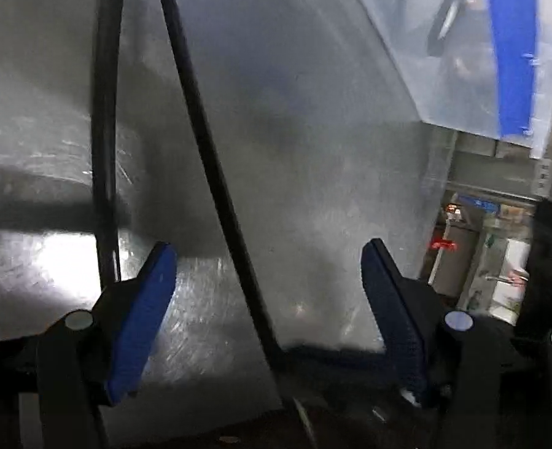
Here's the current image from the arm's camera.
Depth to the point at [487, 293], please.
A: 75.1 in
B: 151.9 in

A

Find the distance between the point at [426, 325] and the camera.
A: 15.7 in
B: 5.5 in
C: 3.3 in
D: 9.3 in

C

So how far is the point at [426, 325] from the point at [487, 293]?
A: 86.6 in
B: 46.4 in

A

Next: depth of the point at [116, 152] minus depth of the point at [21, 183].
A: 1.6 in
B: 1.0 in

B

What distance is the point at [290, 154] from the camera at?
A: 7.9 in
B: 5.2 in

A

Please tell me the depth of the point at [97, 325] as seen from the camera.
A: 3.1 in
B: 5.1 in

A

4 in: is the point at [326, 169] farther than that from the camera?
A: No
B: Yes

B

